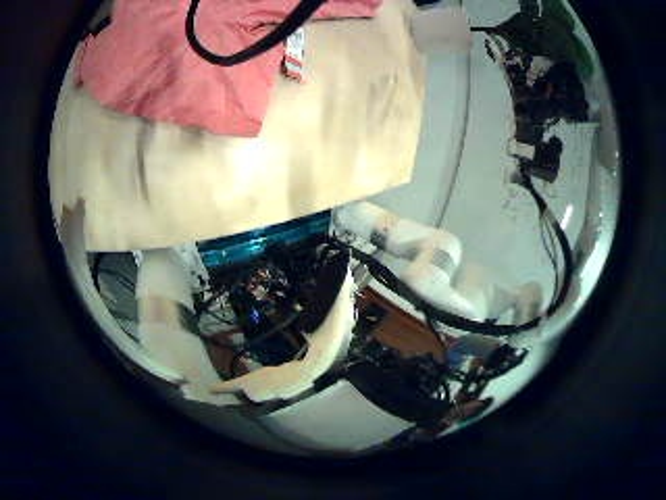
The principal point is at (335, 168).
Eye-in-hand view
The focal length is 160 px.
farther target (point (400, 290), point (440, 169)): Point (440, 169)
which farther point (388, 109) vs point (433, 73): Point (433, 73)
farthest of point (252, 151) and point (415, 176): Point (415, 176)
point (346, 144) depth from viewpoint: 32.6 centimeters
